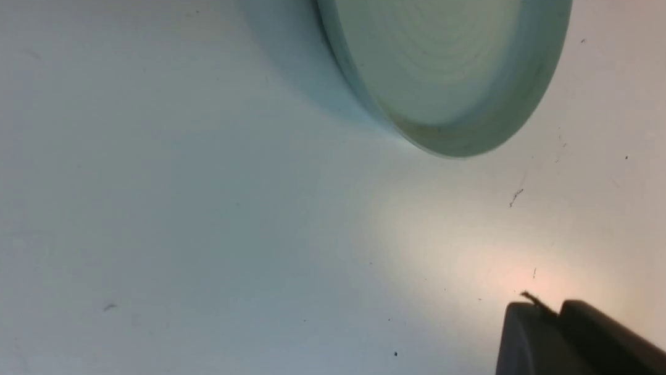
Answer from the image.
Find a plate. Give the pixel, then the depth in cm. (544, 83), 32 cm
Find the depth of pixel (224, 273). 21 cm.
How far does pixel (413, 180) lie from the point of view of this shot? 28 cm.
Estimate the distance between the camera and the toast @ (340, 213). I can't tell, because I don't see any toast.
